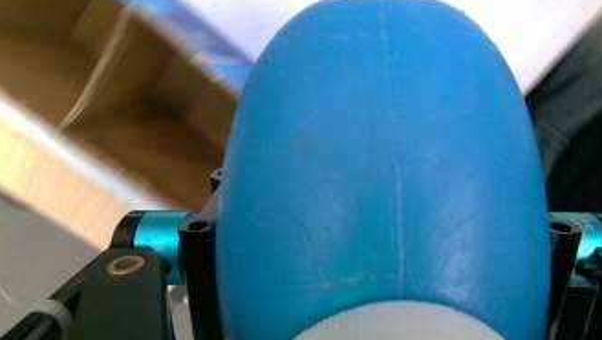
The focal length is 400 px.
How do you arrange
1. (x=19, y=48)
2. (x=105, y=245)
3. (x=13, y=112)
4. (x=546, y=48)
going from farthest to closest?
(x=105, y=245)
(x=13, y=112)
(x=546, y=48)
(x=19, y=48)

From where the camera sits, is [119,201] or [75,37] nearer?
[75,37]

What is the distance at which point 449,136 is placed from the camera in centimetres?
6.9

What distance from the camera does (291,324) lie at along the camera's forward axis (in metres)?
0.063

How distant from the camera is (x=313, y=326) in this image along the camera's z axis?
0.061 meters

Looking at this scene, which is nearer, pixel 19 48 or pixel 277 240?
pixel 277 240

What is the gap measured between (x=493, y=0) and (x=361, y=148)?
0.392m

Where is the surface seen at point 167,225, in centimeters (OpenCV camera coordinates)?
(-3.0, 1.3, 9.1)

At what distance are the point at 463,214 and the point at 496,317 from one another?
1.7cm

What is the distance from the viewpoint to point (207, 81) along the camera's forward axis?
16.24 inches

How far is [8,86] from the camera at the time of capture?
0.274 m

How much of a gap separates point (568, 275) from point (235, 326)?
0.068 meters

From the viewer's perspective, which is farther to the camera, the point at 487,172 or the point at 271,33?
the point at 271,33

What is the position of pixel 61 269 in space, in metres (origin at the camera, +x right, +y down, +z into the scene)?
(-0.775, 0.325, 1.322)

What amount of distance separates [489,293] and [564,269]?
0.029 metres

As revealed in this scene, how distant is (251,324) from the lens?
0.222 ft

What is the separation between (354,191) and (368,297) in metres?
0.017

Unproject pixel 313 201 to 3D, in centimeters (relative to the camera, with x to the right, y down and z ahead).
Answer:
(0.2, 0.5, 6.7)

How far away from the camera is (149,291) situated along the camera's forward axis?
0.220 feet

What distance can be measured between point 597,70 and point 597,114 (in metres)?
0.052

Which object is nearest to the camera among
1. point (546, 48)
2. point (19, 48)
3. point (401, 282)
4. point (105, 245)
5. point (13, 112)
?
point (401, 282)

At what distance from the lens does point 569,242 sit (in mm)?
78

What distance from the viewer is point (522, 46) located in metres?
0.389
